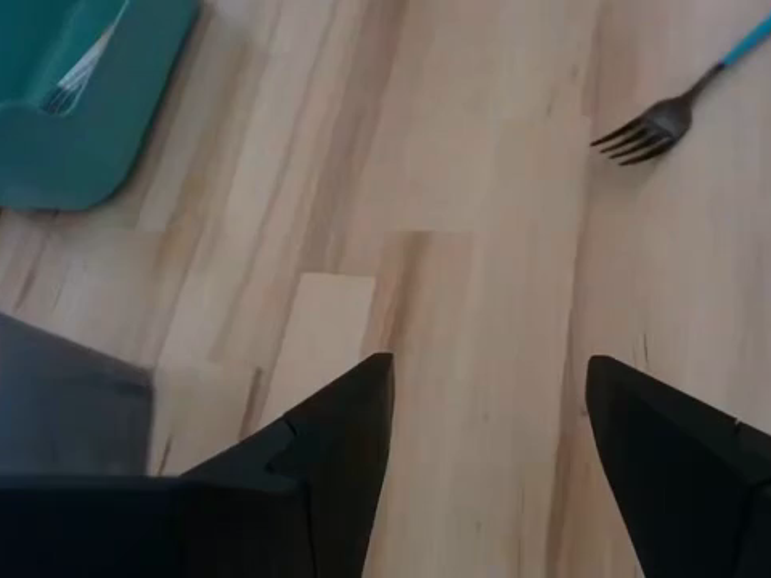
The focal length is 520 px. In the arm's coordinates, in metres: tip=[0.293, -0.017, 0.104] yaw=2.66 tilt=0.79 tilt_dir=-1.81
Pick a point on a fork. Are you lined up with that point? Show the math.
Fork: pixel (672, 118)
Where the gripper would land if lowered straight down: (544, 450)
Gap right in the picture ~ 0.069 m
Gap up in the picture ~ 0.142 m
Picture right, in the arm's axes = (cos(yaw), sin(yaw)) = (cos(2.66), sin(2.66)) = (-0.886, 0.463)
Picture up, in the arm's axes = (-sin(yaw), cos(yaw)) = (-0.463, -0.886)
Move = gap right * picture right + gap up * picture up = 0.069 * (-0.886, 0.463) + 0.142 * (-0.463, -0.886) = (-0.127, -0.094) m
New position = tip + move = (0.293, -0.017) + (-0.127, -0.094) = (0.166, -0.111) m
Length of the move = sqrt((-0.127)**2 + (-0.094)**2) = 0.158 m
Lined up (within 0.02 m)? 0.158 >= 0.02, so no
